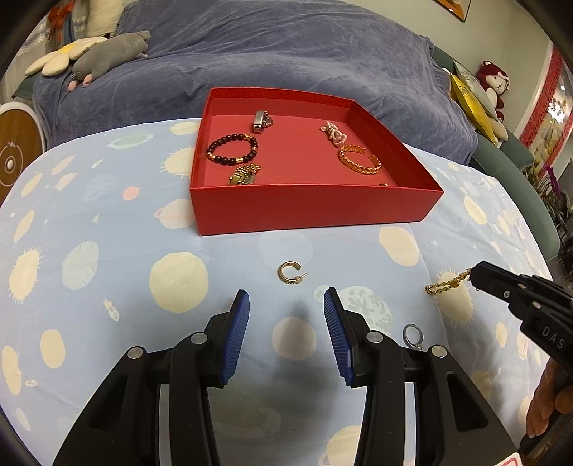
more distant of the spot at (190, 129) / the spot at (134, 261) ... The spot at (190, 129).
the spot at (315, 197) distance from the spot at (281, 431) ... 0.161 meters.
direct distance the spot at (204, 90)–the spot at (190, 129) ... 0.494 meters.
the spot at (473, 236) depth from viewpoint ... 0.240 meters.
